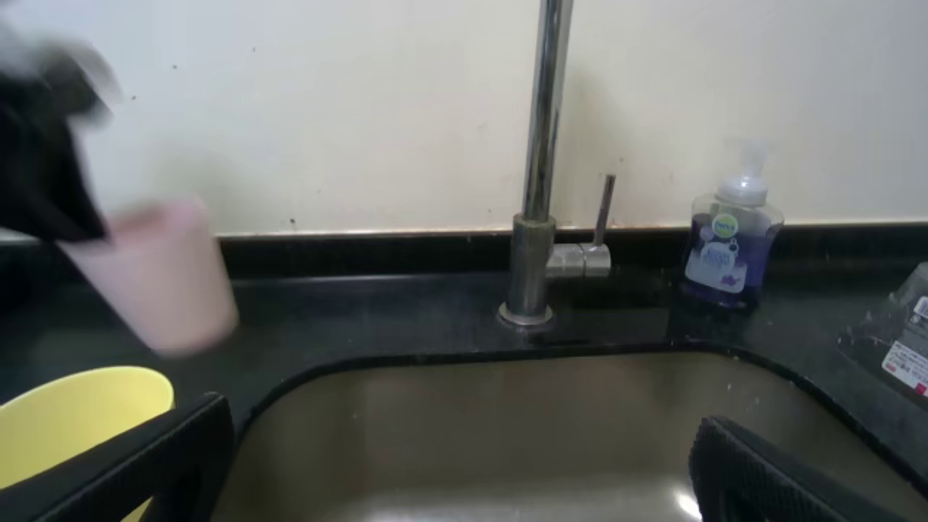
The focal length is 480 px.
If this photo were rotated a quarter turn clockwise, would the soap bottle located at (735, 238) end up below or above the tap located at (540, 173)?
Below.
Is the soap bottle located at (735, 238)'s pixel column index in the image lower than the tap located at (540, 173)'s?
No.
